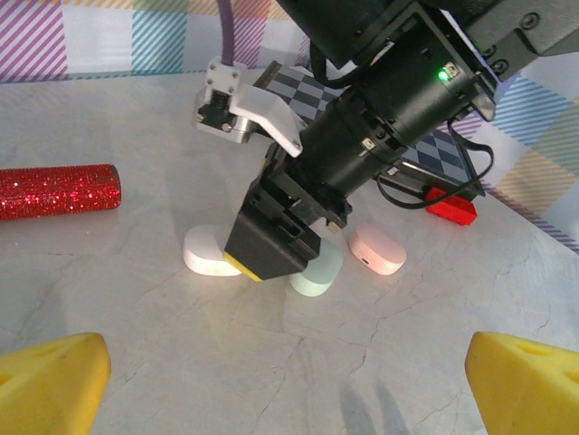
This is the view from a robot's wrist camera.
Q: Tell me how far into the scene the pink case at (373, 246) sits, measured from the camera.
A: 35.7 cm
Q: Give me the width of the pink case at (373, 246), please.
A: 5.5 cm
